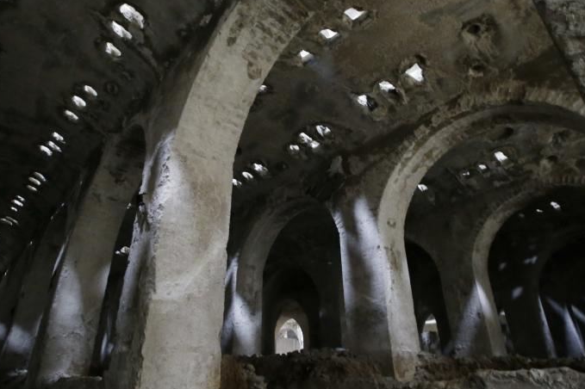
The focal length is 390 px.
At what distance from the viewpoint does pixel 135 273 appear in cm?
388

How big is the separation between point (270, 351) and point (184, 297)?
14531mm

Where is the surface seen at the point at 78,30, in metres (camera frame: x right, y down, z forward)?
(-3.04, -2.34, 5.37)

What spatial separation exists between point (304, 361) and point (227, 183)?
11.7ft

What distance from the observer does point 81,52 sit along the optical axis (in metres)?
5.77

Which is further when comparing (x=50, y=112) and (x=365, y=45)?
(x=50, y=112)

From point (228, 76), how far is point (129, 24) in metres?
1.93

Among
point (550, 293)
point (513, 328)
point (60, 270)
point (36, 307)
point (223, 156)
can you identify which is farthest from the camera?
point (550, 293)

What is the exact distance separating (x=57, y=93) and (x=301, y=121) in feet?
14.6

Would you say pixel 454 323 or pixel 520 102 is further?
pixel 454 323

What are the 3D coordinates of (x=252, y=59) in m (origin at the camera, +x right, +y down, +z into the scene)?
(-0.46, -1.55, 4.42)

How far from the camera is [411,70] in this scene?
644 centimetres

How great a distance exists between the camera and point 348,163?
802 cm

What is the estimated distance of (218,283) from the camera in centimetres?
366

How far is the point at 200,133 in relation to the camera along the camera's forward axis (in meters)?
4.11

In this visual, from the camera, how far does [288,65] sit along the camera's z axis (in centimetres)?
610

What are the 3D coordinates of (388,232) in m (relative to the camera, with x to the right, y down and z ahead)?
(1.75, 0.70, 7.25)

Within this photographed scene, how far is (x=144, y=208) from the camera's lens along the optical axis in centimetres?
409

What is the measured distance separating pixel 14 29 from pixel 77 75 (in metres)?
1.02

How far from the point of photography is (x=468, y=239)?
9.84 meters

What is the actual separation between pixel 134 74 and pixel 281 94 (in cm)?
239

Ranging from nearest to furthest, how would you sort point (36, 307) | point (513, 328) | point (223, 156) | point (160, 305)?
point (160, 305) → point (223, 156) → point (36, 307) → point (513, 328)

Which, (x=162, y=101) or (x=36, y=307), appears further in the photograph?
(x=36, y=307)
